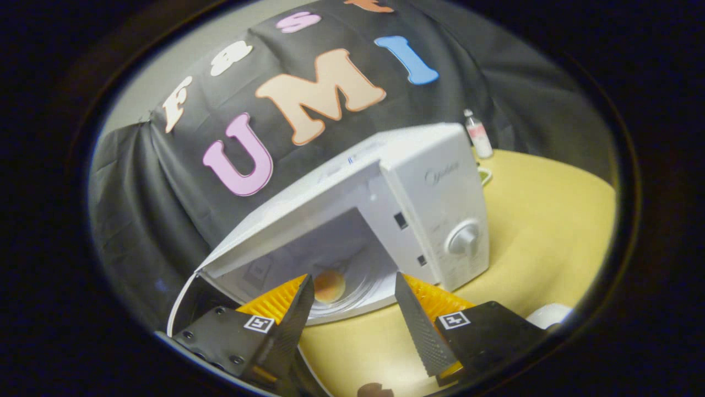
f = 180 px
What distance separates the white microwave near (397, 204) from the camera?

176 millimeters

Next: the spot at pixel (465, 188) or the spot at pixel (259, 94), which is closer to the camera?

the spot at pixel (465, 188)

What's the camera's distance to the spot at pixel (372, 280)?

275 millimeters

Could you tell me how far apart the spot at pixel (430, 122) and the white microwave near (397, 204) really are?

577 millimeters

What's the camera depth reading for the spot at pixel (430, 122)?

564 millimeters

In terms of distance to the camera, which is greater: the spot at pixel (483, 293) or the spot at pixel (427, 146)?

the spot at pixel (483, 293)

Depth reading at the spot at pixel (365, 166)?

161 millimeters

Roughly how far is the spot at pixel (483, 293) from the spot at pixel (465, 188) in the actual scene?

201 millimeters

